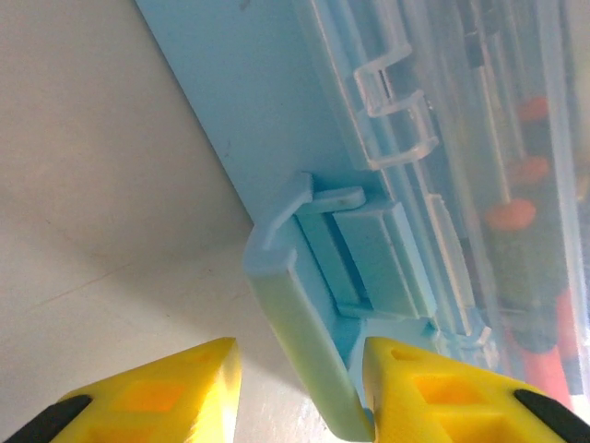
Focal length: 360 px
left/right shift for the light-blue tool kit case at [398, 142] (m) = right by 0.020
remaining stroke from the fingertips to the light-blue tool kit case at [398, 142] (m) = 0.005
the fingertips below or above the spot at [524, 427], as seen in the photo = above
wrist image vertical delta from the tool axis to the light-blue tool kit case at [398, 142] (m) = up by 0.054
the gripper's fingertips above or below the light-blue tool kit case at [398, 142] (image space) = below
